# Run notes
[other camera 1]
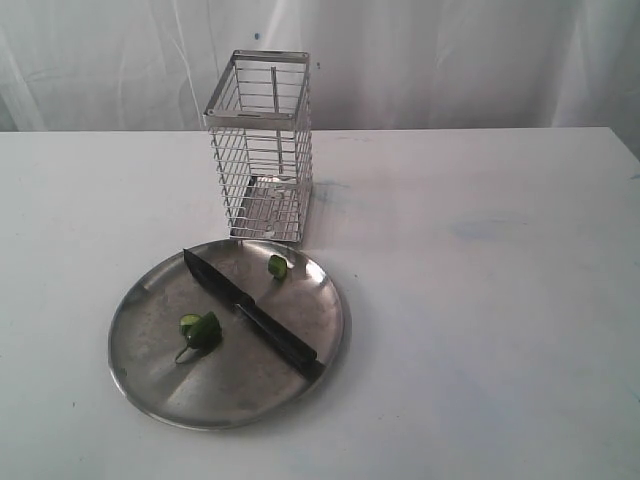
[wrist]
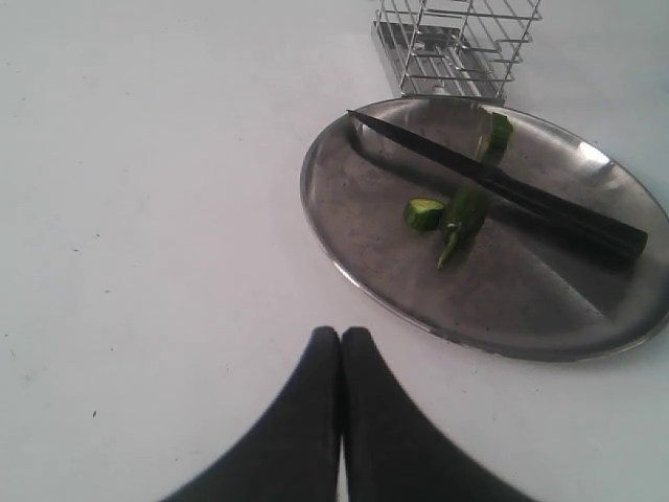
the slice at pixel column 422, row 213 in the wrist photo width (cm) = 2.5
